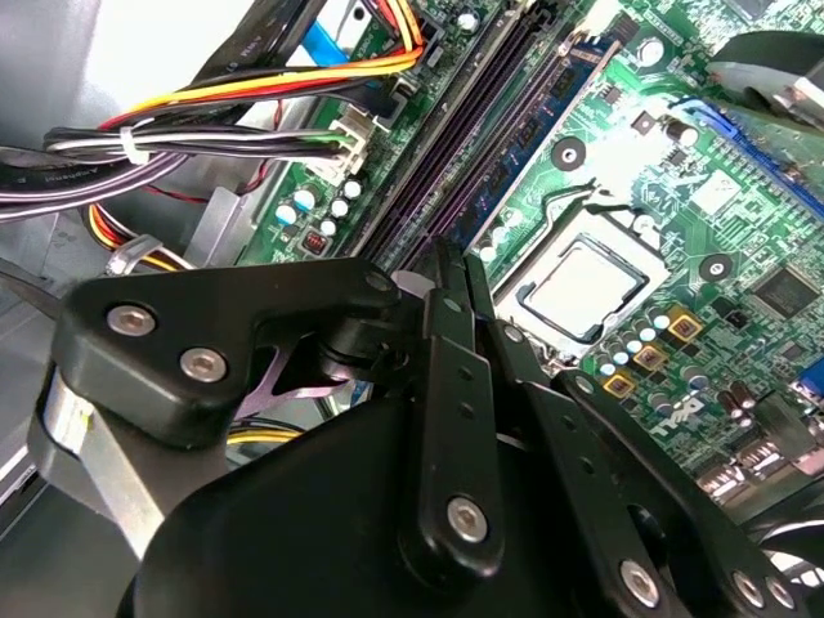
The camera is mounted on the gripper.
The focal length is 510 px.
Starting from the middle of the photo, should the arm slide left or right to touch the motherboard at pixel (585, 142)? Right
To set a sponge in the opposite half of the image from the square silver processor socket, should the robot put it in the right or left half? Left
